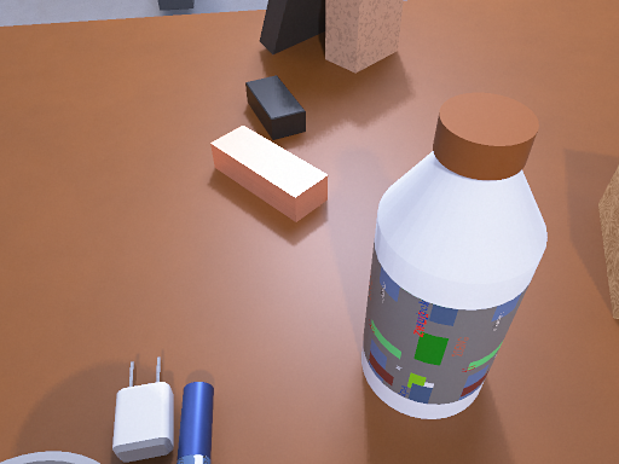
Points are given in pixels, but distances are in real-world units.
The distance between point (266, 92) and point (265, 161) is 92 millimetres.
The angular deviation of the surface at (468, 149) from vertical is 0 degrees.
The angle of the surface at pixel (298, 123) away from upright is 0 degrees.
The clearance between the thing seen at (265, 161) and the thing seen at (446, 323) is 91 millimetres.
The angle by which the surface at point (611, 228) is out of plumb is 0 degrees.
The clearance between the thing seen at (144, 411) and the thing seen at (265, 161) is 124 millimetres.
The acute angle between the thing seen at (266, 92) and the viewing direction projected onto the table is 23 degrees.
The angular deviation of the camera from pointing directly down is 45 degrees.
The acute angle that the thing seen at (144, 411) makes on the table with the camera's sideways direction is 79 degrees.
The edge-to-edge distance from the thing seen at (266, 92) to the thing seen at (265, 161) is 21 millimetres.
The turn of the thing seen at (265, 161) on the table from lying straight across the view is 44 degrees.
